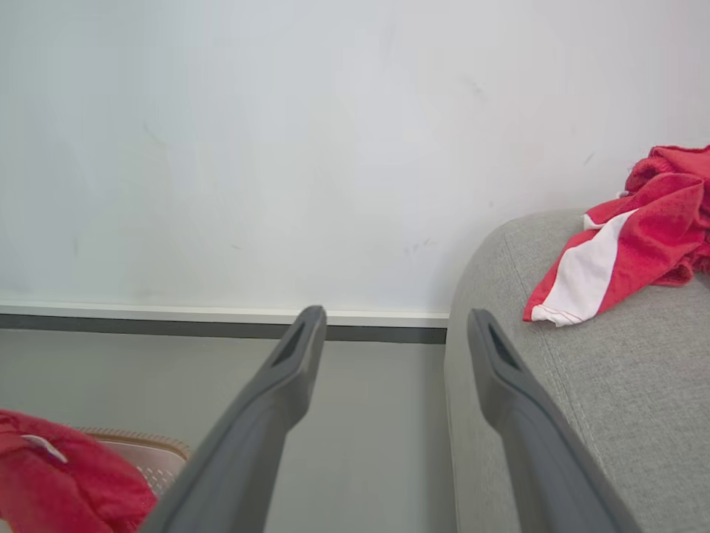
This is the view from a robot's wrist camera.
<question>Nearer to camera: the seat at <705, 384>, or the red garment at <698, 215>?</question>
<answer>the seat</answer>
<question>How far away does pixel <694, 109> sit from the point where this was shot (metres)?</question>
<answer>~0.406 metres</answer>
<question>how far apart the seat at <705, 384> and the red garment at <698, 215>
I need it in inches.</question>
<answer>~5.2 inches</answer>
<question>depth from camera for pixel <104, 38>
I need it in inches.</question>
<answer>~18.5 inches</answer>
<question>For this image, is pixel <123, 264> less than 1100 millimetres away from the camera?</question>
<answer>yes</answer>
